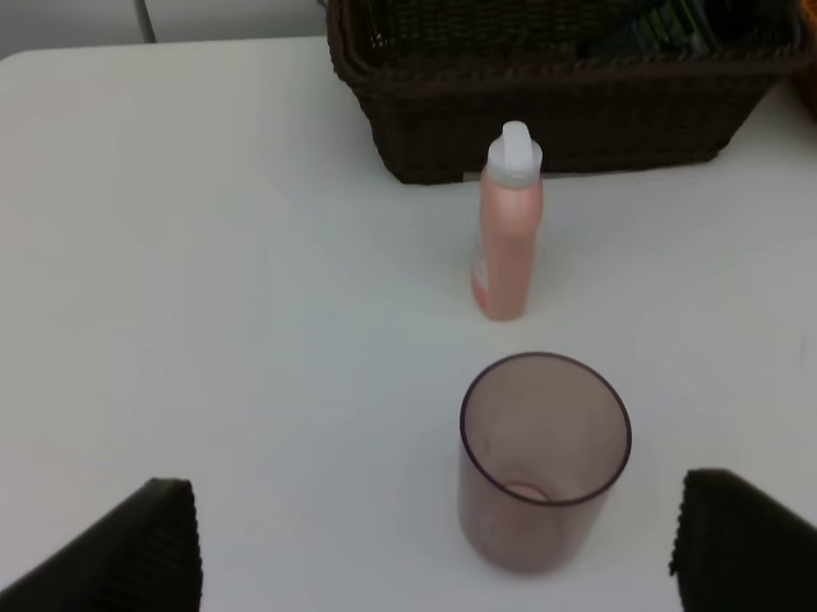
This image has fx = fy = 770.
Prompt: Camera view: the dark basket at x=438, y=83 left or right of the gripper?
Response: right

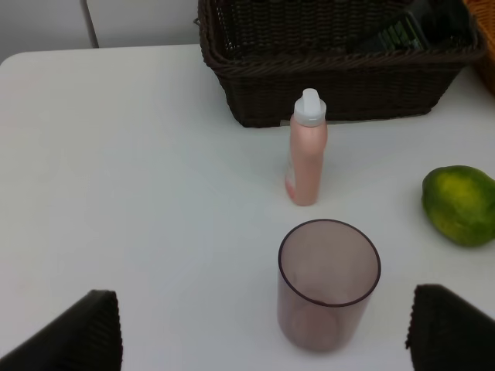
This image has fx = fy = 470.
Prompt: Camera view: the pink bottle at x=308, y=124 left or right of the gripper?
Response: right

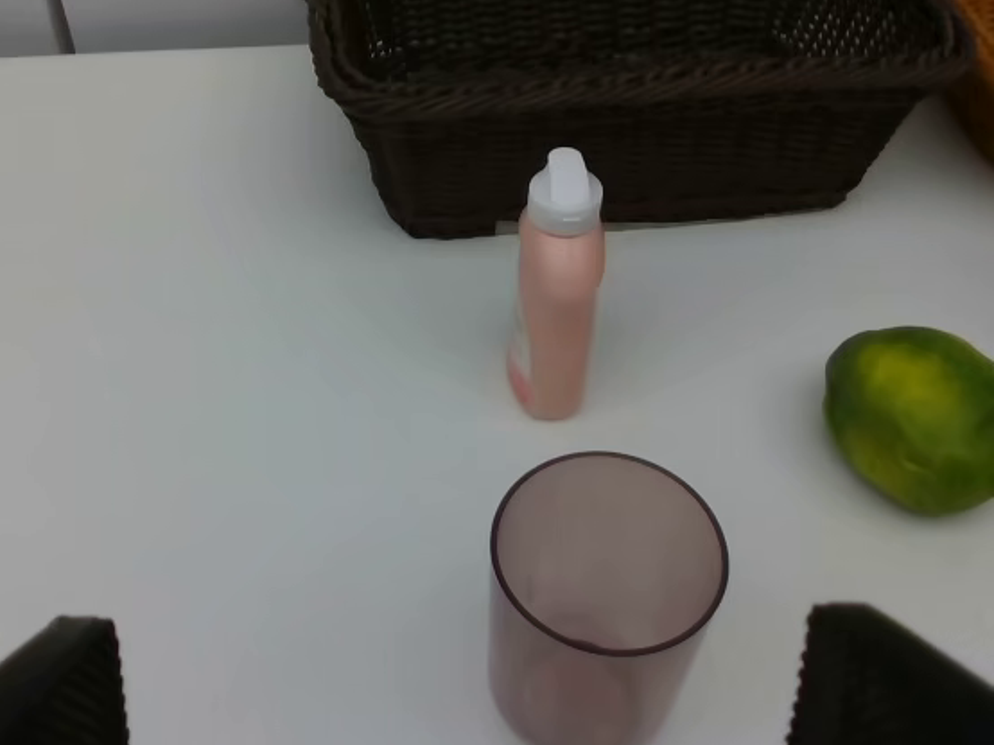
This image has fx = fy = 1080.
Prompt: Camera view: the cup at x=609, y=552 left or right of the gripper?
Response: right

